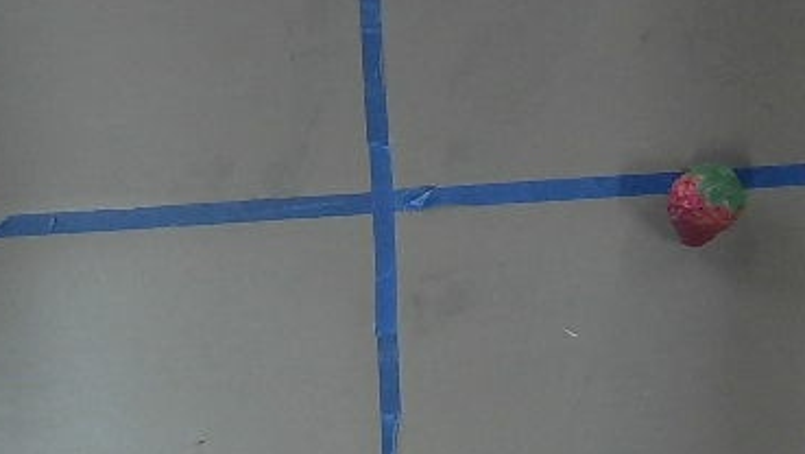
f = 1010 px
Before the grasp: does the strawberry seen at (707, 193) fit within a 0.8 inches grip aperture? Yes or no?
no
